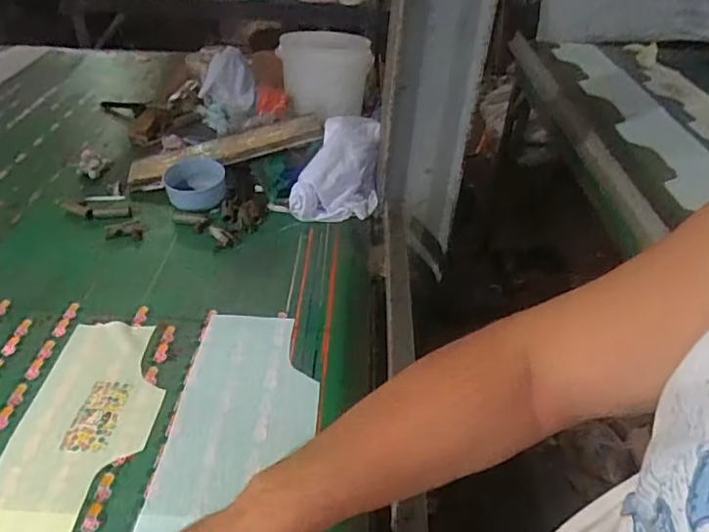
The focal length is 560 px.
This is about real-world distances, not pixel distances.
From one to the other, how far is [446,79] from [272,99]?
14.81 inches

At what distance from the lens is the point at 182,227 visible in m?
1.012

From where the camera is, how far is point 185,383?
2.363 feet

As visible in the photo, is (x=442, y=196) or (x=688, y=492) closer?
(x=688, y=492)

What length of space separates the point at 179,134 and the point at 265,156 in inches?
10.82

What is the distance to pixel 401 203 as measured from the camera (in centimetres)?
109.2

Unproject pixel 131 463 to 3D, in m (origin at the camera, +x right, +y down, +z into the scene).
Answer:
(-0.252, 0.222, 0.628)

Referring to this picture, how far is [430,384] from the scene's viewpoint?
421 mm

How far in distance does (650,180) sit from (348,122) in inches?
26.35

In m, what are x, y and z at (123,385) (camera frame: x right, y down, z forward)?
(-0.294, 0.153, 0.709)

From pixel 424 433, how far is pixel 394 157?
72.9 centimetres

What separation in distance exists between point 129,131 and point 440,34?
29.85 inches

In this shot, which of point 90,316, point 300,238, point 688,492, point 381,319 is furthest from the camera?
point 300,238

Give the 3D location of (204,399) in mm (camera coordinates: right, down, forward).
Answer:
(-189, 169, 703)

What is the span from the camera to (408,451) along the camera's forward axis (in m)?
0.414

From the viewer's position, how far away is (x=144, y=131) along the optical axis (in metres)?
1.300

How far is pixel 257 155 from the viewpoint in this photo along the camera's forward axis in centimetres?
112.2

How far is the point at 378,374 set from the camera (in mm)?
912

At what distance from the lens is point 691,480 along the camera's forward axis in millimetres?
268

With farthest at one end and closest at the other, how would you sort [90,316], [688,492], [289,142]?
[289,142] > [90,316] > [688,492]

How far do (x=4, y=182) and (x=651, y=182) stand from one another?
1333mm

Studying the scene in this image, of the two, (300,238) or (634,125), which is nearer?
(300,238)

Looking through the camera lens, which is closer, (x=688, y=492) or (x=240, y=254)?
(x=688, y=492)
